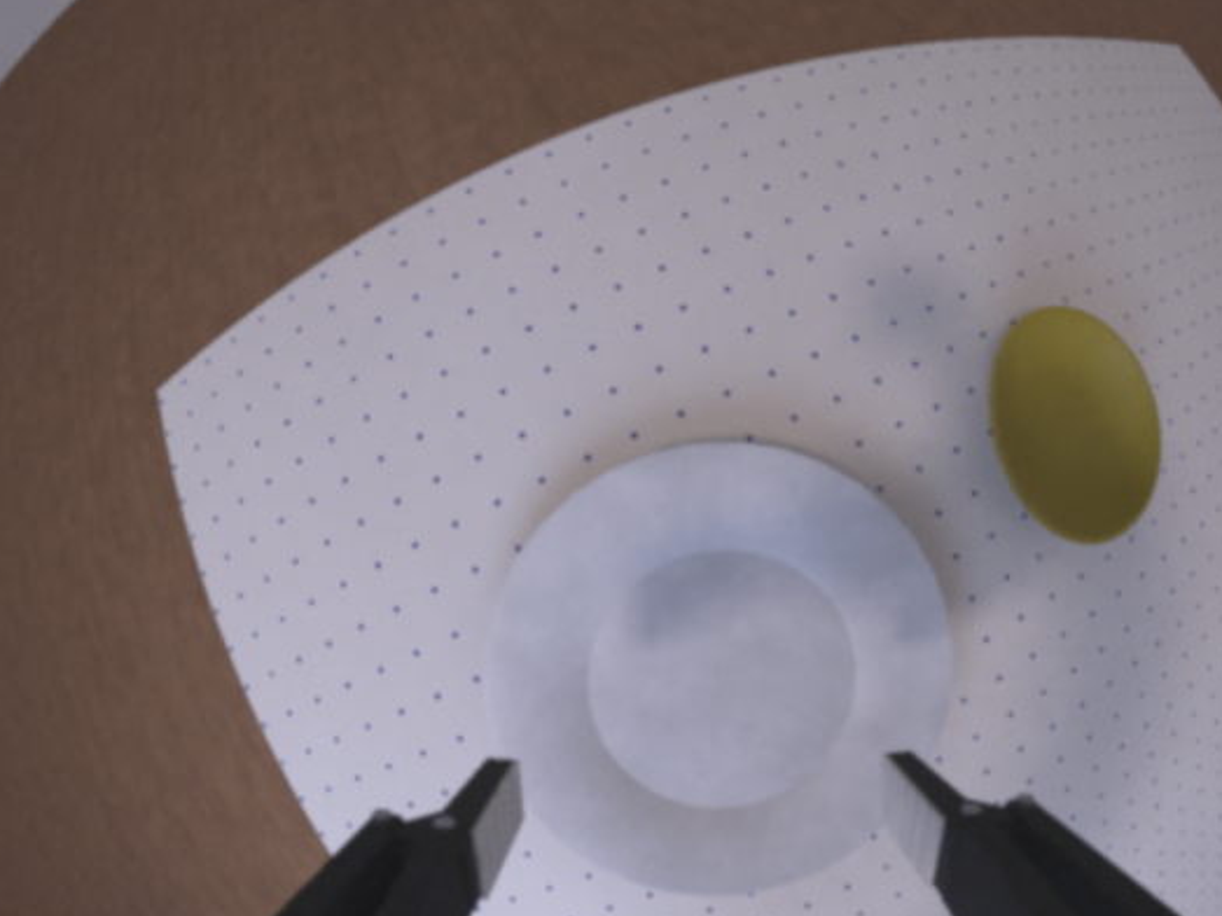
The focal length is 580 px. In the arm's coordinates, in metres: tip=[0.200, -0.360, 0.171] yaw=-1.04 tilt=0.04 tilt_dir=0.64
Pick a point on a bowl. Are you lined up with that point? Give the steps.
Bowl: at (1075, 424)
Going straight down, the gripper lands at: (689, 688)
Offset right in the image ≈ 0.216 m
Offset up in the image ≈ 0.132 m
Image right, in the arm's axes = (cos(yaw), sin(yaw)) = (cos(-1.04), sin(-1.04)) = (0.506, -0.862)
Image up, in the arm's axes = (-sin(yaw), cos(yaw)) = (0.862, 0.506)
Move = offset right × image right + offset up × image up = 0.216 × (0.506, -0.862) + 0.132 × (0.862, 0.506) = (0.223, -0.119) m
Goal = tip + move = (0.200, -0.360) + (0.223, -0.119) = (0.423, -0.479) m
Distance to move = √(0.223² + (-0.119)²) = 0.253 m
Lined up (within 0.02 m)? 0.253 ≥ 0.02, so no
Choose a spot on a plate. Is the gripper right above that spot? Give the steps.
Plate: at (716, 667)
Going straight down, the gripper lands at: (689, 688)
Offset right in the image ≈ 0.012 m
Offset up in the image ≈ 0.010 m
Image right, in the arm's axes = (cos(yaw), sin(yaw)) = (cos(-1.04), sin(-1.04)) = (0.506, -0.862)
Image up, in the arm's axes = (-sin(yaw), cos(yaw)) = (0.862, 0.506)
Move = offset right × image right + offset up × image up = 0.012 × (0.506, -0.862) + 0.010 × (0.862, 0.506) = (0.015, -0.005) m
Goal = tip + move = (0.200, -0.360) + (0.015, -0.005) = (0.215, -0.365) m
Distance to move = √(0.015² + (-0.005)²) = 0.016 m
Lined up (within 0.02 m)? 0.016 < 0.02, so yes
